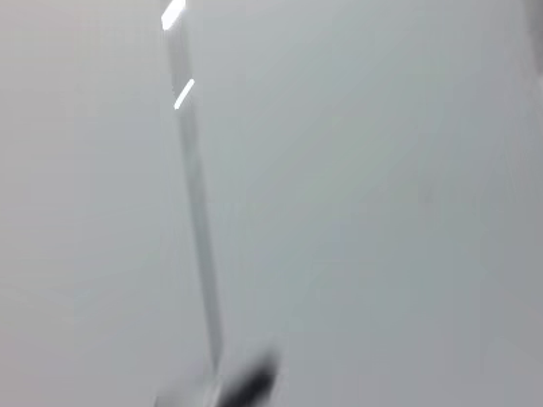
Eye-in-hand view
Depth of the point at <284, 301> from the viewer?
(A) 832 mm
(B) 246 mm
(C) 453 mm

(A) 832 mm

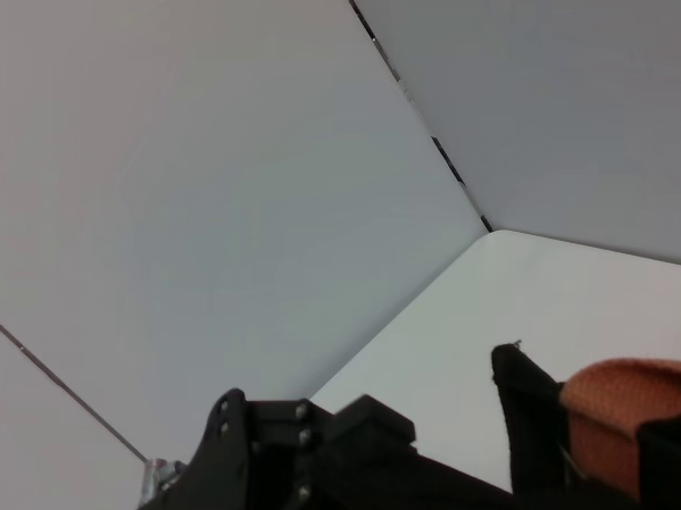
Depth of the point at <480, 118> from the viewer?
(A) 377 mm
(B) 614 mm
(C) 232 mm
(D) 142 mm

(B) 614 mm

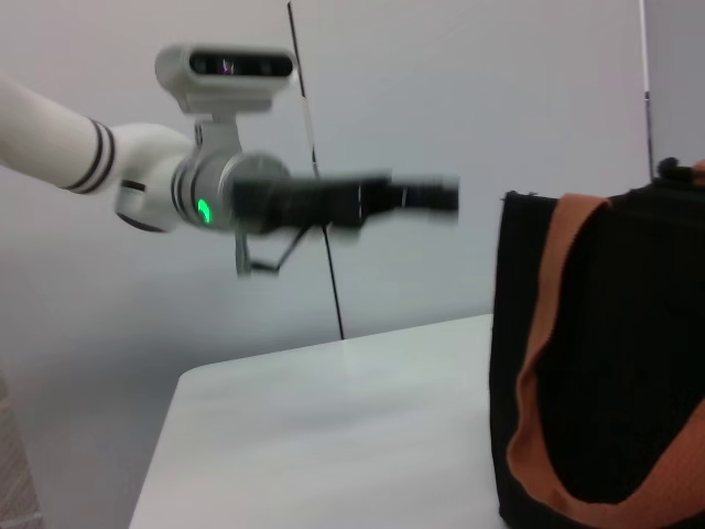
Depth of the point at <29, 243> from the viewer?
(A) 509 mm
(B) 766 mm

(B) 766 mm

